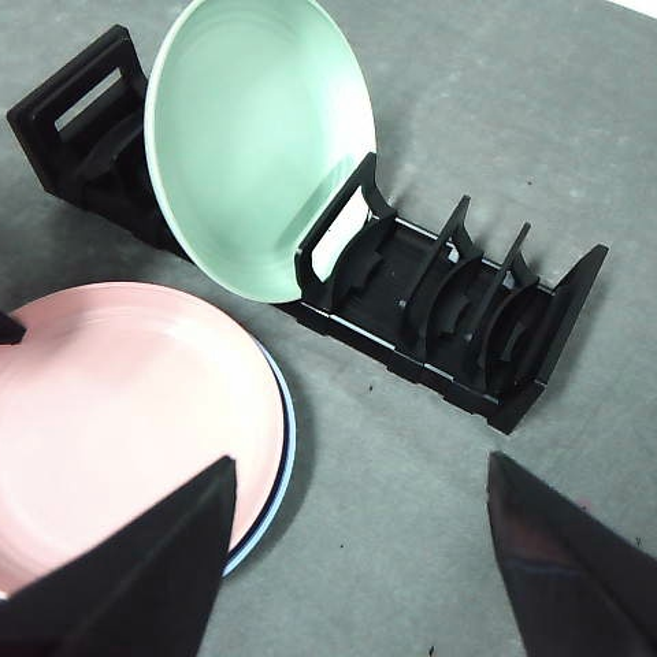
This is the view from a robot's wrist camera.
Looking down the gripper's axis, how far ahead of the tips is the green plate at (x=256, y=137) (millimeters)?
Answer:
334 mm or so.
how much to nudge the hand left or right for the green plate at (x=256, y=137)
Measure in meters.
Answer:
It's 0.07 m to the left.
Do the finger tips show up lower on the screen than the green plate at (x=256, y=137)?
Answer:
Yes.
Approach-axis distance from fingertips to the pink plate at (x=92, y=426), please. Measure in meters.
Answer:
0.25 m more.
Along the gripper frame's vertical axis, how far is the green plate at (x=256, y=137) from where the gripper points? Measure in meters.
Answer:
Go 0.04 m up.
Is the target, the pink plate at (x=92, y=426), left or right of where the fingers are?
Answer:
The answer is left.
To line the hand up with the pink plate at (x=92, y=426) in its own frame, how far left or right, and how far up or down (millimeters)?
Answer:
Move the gripper 174 mm to the left and 132 mm down.
